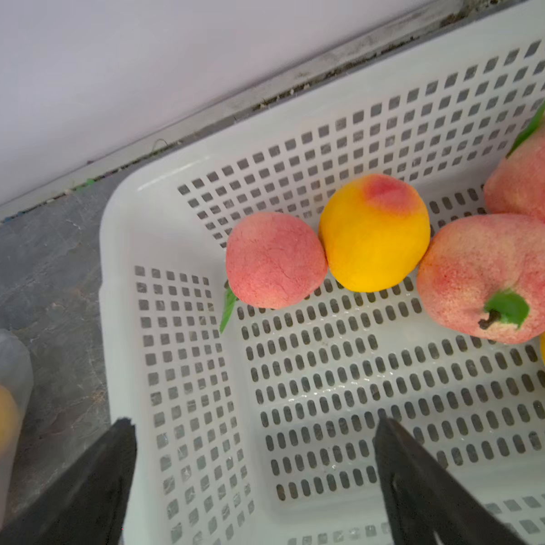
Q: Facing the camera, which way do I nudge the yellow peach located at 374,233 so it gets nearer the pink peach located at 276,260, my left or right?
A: right
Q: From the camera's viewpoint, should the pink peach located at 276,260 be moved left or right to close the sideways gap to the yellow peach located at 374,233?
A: right
